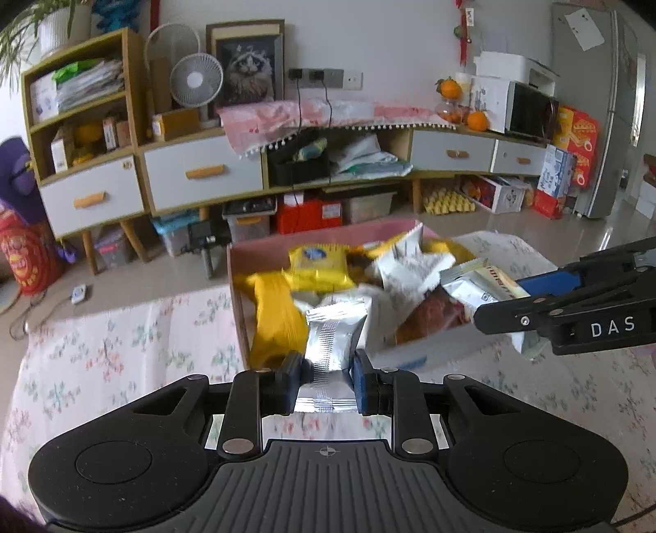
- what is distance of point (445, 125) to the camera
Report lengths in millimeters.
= 1015
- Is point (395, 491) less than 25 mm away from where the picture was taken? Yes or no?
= no
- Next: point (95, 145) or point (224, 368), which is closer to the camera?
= point (224, 368)
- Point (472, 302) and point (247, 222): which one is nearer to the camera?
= point (472, 302)
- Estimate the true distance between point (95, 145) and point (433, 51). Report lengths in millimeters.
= 1449
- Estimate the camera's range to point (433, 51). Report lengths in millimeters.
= 1054
